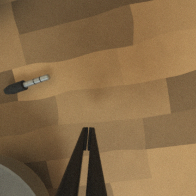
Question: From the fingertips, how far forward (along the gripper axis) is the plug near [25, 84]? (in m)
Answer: approx. 0.043 metres

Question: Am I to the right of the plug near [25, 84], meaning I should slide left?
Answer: yes

